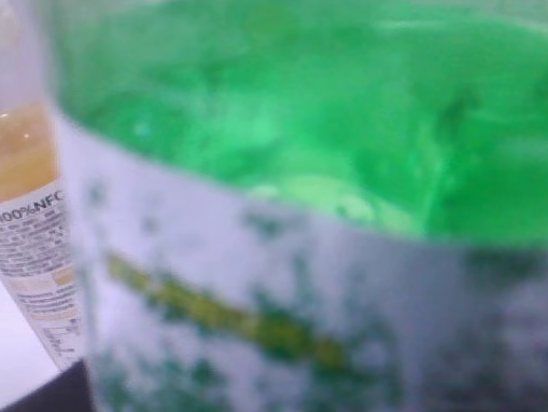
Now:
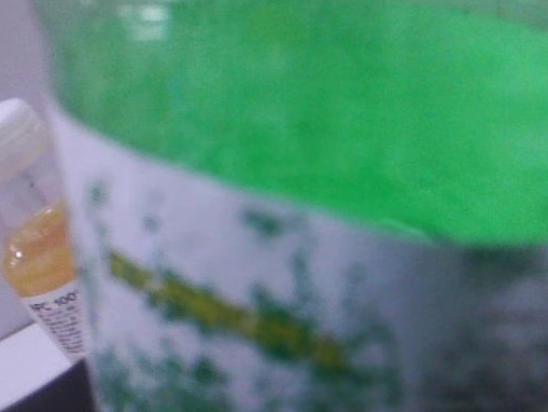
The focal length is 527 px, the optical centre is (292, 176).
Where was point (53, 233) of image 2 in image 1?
[4, 139]
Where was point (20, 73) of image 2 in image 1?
out of view
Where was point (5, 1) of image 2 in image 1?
out of view
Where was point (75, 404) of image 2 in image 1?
on the gripper
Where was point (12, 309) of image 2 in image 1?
out of view
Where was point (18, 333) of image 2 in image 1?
out of view
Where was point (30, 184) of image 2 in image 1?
out of view
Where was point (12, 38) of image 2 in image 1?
out of view
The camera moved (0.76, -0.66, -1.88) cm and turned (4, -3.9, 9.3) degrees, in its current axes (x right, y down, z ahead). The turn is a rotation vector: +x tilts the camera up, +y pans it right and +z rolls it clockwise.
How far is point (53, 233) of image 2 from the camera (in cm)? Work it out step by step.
Same point in image 1: (4, 139)
Lens distortion: small
Corrected for the turn = (4, 139) rotated by (-4, 3.9, -9.3) degrees = (50, 219)
Disparity in y = 219 − 233 = -14 px
Pixels from centre = 219 − 176 = 43 px
Depth = (focal length × move down − pixels from centre × move ahead) ÷ disparity = (527 × (-0.66) − 43 × (-1.88)) ÷ (-14) = (-347.82 − (-80.84)) ÷ (-14) = -266.98 ÷ (-14) = 19.1 cm
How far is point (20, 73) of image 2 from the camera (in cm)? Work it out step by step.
Same point in image 1: out of view, so can't triangulate
Depth ≈ 33.5 cm
